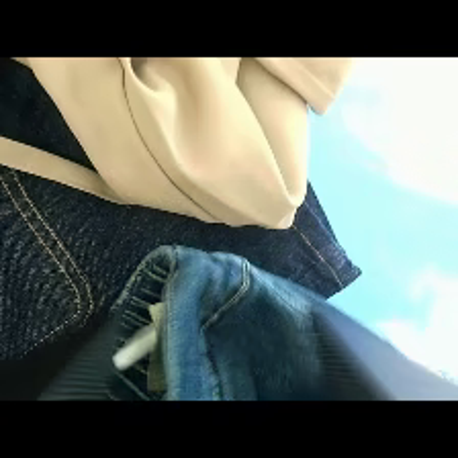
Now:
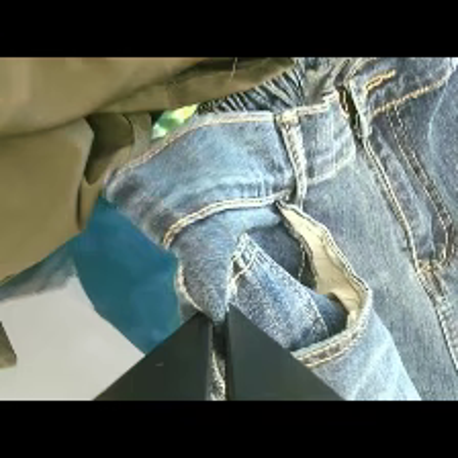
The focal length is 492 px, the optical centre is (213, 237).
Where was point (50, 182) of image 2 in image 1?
out of view
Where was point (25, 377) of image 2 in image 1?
out of view
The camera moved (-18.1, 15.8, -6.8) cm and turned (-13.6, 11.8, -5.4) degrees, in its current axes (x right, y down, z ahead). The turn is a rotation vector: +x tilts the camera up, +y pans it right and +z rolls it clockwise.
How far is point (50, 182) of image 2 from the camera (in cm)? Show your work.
In image 1: out of view, so can't triangulate
Depth by eye ≈ 18.2 cm
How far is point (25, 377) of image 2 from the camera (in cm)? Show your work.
In image 1: out of view, so can't triangulate
Depth by eye ≈ 25.0 cm
